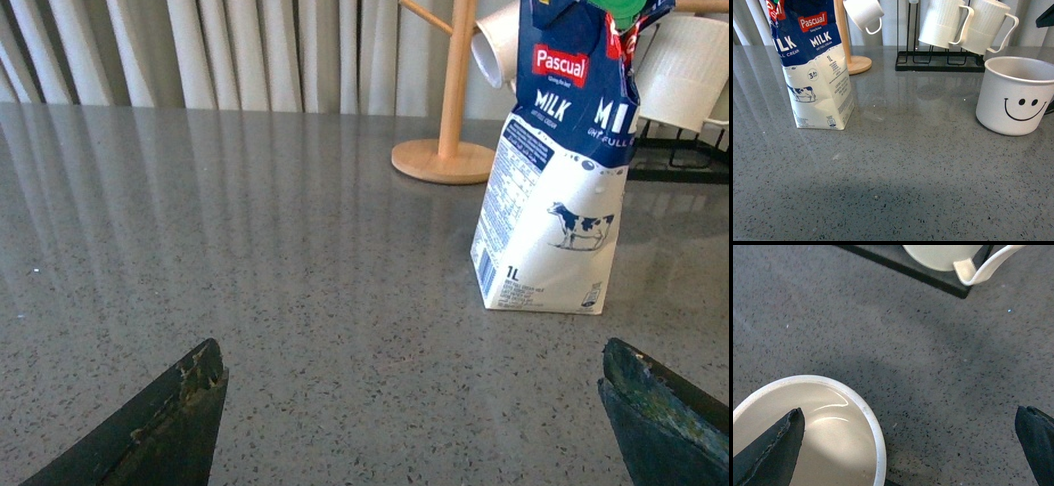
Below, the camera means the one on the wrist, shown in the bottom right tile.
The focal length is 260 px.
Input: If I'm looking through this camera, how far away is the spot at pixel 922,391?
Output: 24.7 cm
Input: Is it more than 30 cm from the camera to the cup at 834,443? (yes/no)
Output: no
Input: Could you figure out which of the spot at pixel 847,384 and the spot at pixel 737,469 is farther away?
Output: the spot at pixel 847,384
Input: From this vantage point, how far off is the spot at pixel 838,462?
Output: 22.1 cm
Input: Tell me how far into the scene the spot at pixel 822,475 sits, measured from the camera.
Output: 21.7 cm
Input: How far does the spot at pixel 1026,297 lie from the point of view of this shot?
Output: 29.1 cm
